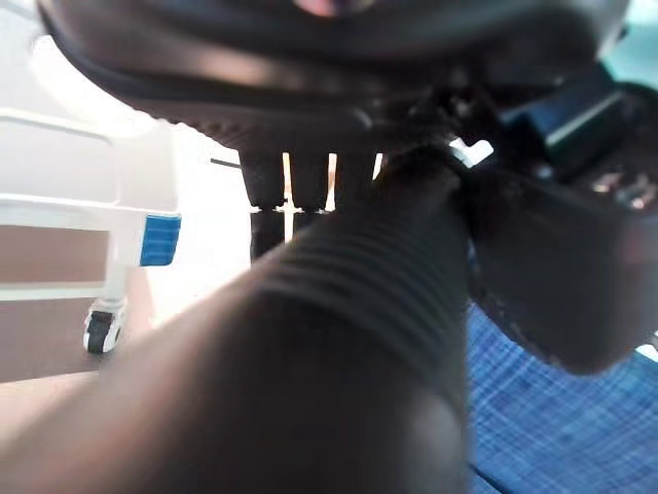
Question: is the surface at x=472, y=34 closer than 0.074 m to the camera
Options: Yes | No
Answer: Yes

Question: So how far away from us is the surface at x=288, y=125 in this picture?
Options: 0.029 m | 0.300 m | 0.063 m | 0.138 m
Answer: 0.063 m

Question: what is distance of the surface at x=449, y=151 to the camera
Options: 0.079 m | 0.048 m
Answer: 0.079 m

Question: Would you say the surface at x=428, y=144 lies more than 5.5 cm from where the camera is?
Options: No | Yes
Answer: Yes

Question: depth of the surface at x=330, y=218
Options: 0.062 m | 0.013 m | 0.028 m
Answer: 0.062 m

